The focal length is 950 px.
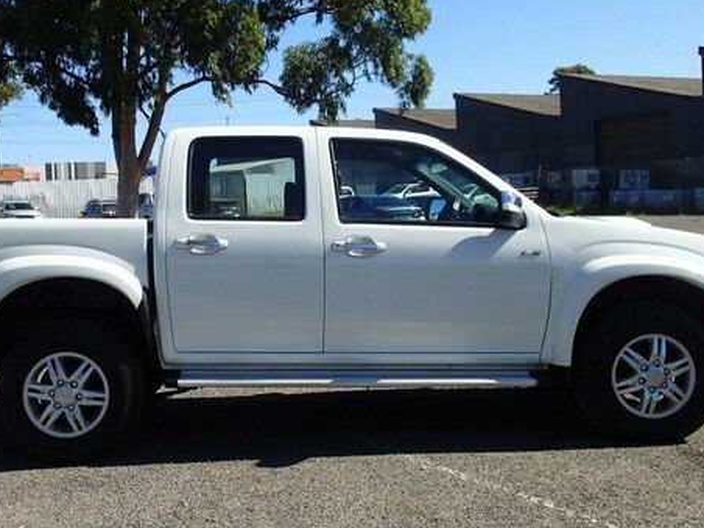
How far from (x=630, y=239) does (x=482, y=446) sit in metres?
1.59

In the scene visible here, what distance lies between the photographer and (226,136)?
6015mm

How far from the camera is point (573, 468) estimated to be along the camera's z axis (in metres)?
5.60

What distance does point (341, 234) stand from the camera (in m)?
5.81

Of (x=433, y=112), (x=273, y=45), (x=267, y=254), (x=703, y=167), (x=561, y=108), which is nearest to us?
(x=267, y=254)

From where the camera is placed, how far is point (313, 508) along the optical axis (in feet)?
16.2

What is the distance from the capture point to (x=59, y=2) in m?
17.9

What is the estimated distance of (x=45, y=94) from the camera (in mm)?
20436

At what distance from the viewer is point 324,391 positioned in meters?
7.81

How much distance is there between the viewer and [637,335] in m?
5.93

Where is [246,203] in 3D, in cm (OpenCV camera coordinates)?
(-66, -38, 590)

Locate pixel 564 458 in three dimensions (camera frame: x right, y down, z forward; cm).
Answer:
(127, 116, 579)

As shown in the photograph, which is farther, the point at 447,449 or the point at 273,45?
the point at 273,45

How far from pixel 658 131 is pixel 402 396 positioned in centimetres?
4996

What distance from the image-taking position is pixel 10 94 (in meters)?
37.1

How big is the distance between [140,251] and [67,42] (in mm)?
14385

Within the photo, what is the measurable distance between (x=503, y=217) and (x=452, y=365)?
38.1 inches

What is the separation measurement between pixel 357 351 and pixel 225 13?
45.1 ft

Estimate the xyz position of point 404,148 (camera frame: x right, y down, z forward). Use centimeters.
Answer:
(33, -74, 609)

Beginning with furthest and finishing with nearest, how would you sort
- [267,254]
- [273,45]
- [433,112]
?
[433,112], [273,45], [267,254]

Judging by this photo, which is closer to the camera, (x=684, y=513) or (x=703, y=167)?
(x=684, y=513)

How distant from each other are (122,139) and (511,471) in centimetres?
1661

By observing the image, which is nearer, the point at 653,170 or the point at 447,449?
the point at 447,449
